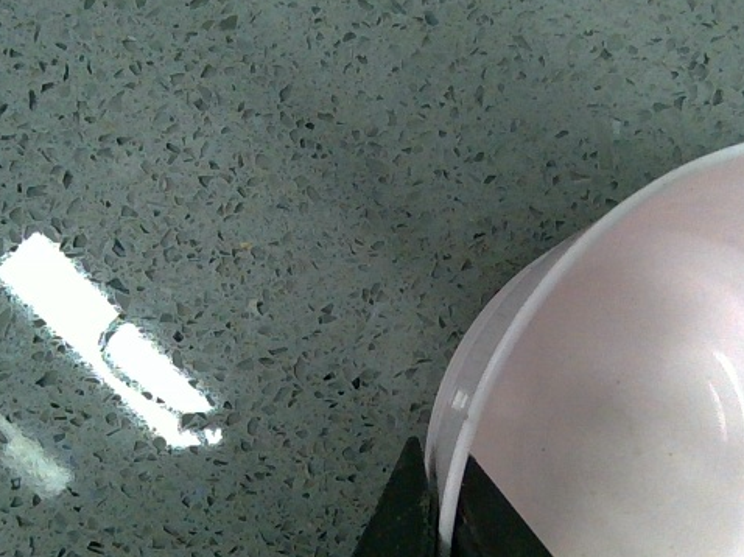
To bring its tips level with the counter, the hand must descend 30 mm.
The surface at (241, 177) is 0 mm above the counter.
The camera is 128 mm above the counter.
